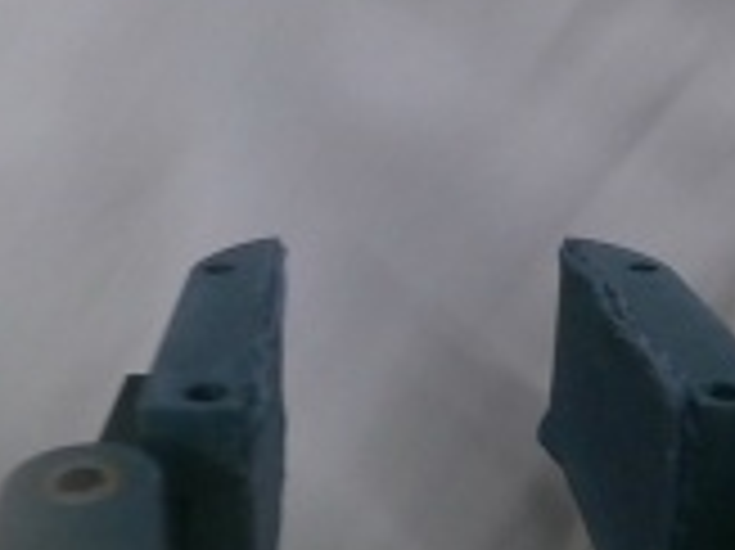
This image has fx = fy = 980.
How far is the spot at pixel column 498, row 385 to the spot at pixel column 241, row 223? Report lengths in mm. A rough figure will do. Digits only. 52
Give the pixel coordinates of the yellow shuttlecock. not in the image
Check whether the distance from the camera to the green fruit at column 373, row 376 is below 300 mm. can't see any green fruit
What's the straight distance from the spot at pixel column 128, row 56 over to the blurred fabric at column 60, row 60? Report lengths in mm. A rough figure will do. Digits only. 13
